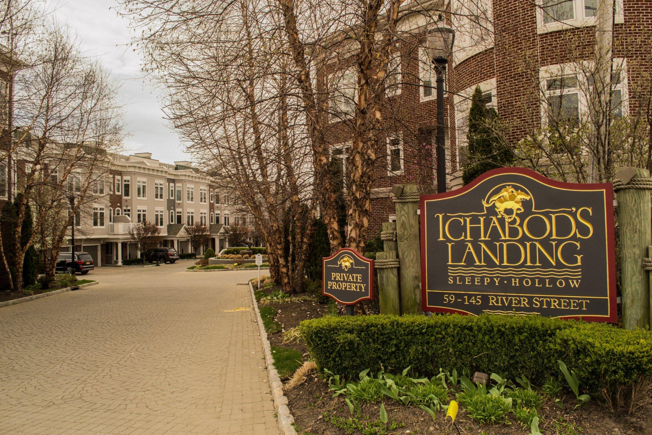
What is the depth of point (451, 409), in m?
2.242
